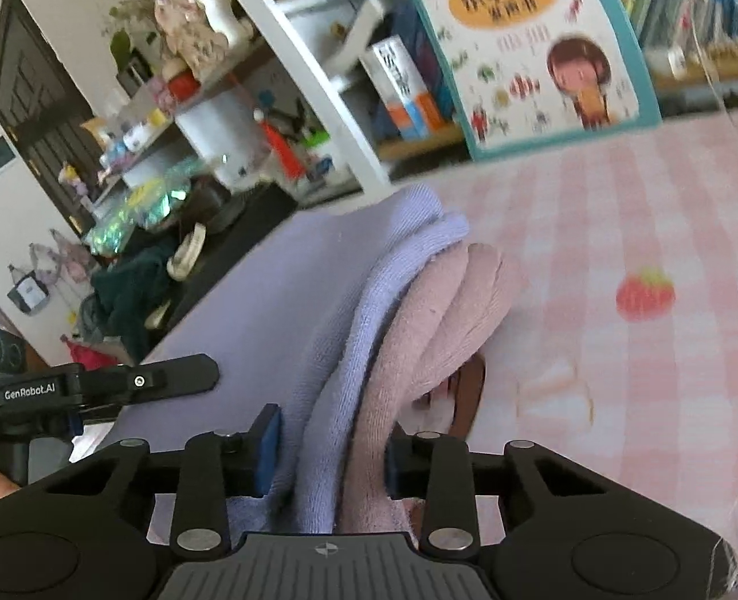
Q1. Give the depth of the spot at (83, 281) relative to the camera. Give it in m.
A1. Roughly 2.150 meters.

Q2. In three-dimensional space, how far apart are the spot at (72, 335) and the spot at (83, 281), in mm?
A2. Roughly 335 millimeters.

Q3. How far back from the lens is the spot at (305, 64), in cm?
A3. Roughly 52.2 centimeters.

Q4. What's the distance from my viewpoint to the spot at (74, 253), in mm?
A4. Roughly 2114 millimeters.

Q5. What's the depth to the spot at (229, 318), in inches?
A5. Roughly 7.4 inches.

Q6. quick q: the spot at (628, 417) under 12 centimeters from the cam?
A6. No.

